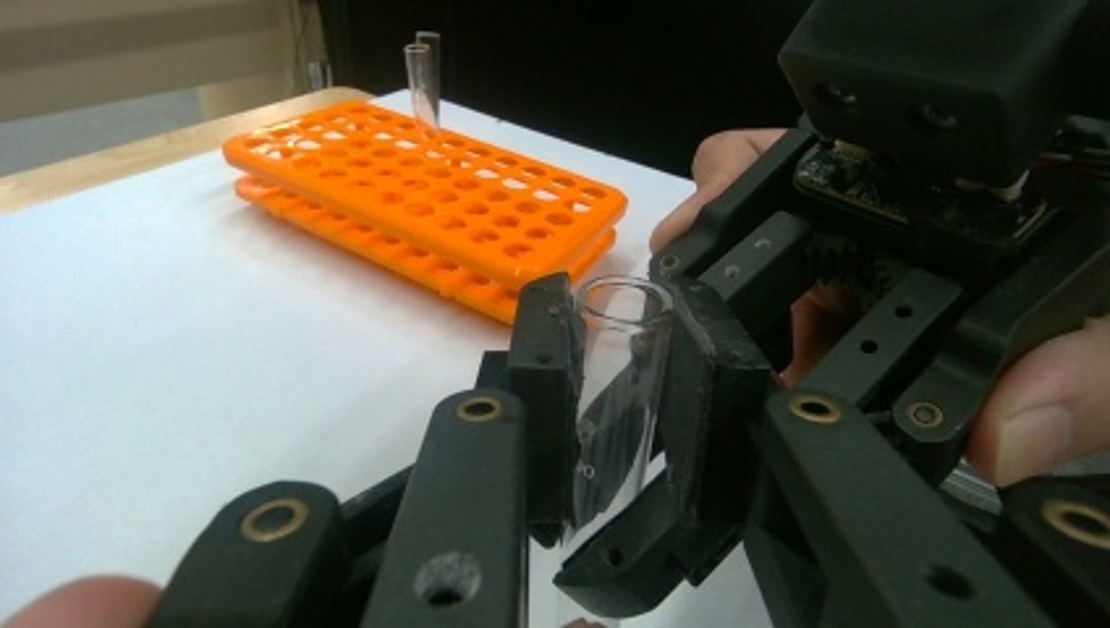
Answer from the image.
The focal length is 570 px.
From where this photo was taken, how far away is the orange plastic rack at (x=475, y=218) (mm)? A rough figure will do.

322 mm.

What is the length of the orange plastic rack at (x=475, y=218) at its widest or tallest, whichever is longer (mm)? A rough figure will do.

246 mm.

